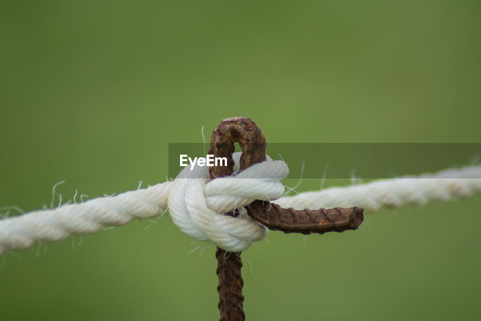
Depth to the knot in rope at (223, 198), please. Answer in mm. Tell me briefly.
Answer:
It's 230 millimeters away.
100 millimeters wide hole, the knot in rope at (223, 198) pass or not
(Y/N)
Answer:
Y
